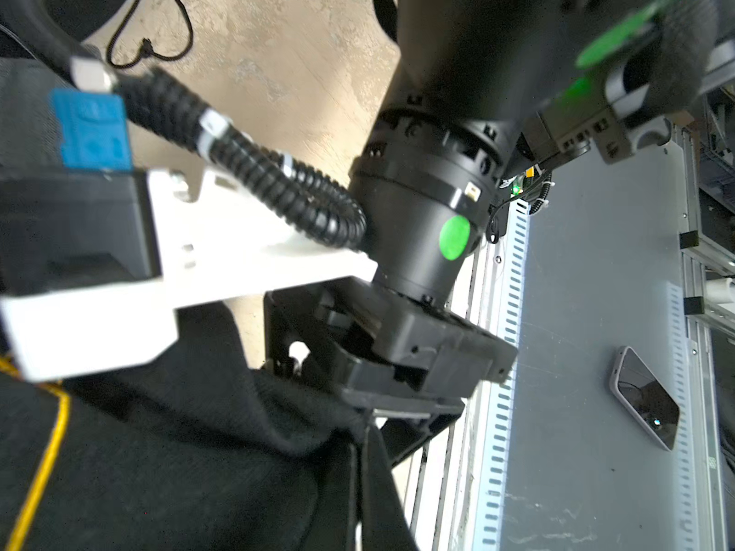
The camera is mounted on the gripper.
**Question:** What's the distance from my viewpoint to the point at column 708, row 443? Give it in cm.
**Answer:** 51.5

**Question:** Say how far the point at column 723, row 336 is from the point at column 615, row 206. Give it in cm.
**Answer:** 32.7

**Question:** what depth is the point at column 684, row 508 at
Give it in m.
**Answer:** 0.466

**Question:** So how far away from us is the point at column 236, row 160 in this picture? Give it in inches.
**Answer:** 2.9

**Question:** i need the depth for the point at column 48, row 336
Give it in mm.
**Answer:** 60

